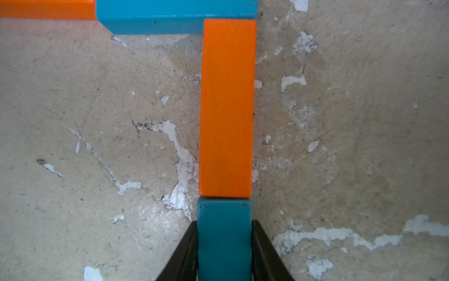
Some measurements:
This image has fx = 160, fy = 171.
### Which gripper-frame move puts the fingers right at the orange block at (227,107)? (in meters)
0.002 m to the right, 0.065 m up and 0.020 m forward in the hand's frame.

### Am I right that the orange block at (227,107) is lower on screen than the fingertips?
No.

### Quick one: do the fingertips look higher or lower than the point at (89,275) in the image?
In the image, the fingertips appear higher than the point at (89,275).

